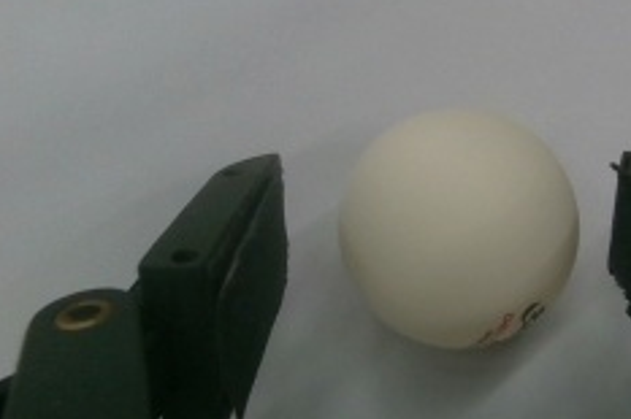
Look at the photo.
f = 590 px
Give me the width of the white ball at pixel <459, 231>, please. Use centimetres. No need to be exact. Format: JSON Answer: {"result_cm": 4}
